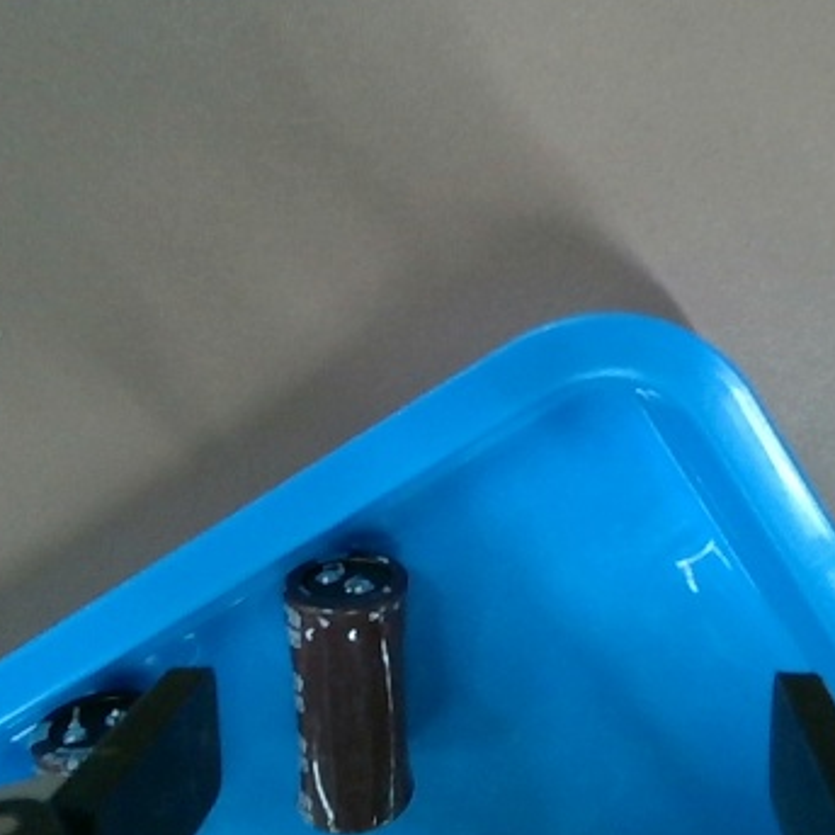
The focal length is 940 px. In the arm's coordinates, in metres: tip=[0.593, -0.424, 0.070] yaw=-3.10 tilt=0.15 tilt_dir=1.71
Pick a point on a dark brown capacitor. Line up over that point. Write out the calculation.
Dark brown capacitor: at (343, 600)
Where the gripper would land: (508, 544)
Offset right in the image: about -0.036 m
Offset up in the image: about -0.002 m
Image right, in the arm's axes = (cos(yaw), sin(yaw)) = (cos(-3.10), sin(-3.10)) = (-0.999, -0.042)
Image up, in the arm's axes = (-sin(yaw), cos(yaw)) = (0.042, -0.999)
Move = offset right * image right + offset up * image up = -0.036 * (-0.999, -0.042) + (-0.002) * (0.042, -0.999) = (0.036, 0.004) m
Goal = tip + move = (0.593, -0.424) + (0.036, 0.004) = (0.629, -0.420) m
Length of the move = sqrt(0.036^2 + 0.004^2) = 0.036 m
Lined up already (within 0.02 m)? 0.036 >= 0.02, so no
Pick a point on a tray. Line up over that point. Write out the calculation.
Tray: at (603, 520)
Where the gripper would land: (508, 544)
Offset right in the image: about 0.024 m
Offset up in the image: about 0.006 m
Image right, in the arm's axes = (cos(yaw), sin(yaw)) = (cos(-3.10), sin(-3.10)) = (-0.999, -0.042)
Image up, in the arm's axes = (-sin(yaw), cos(yaw)) = (0.042, -0.999)
Move = offset right * image right + offset up * image up = 0.024 * (-0.999, -0.042) + 0.006 * (0.042, -0.999) = (-0.024, -0.007) m
Goal = tip + move = (0.593, -0.424) + (-0.024, -0.007) = (0.569, -0.431) m
Length of the move = sqrt((-0.024)^2 + (-0.007)^2) = 0.025 m
Lined up already (within 0.02 m)? 0.025 >= 0.02, so no
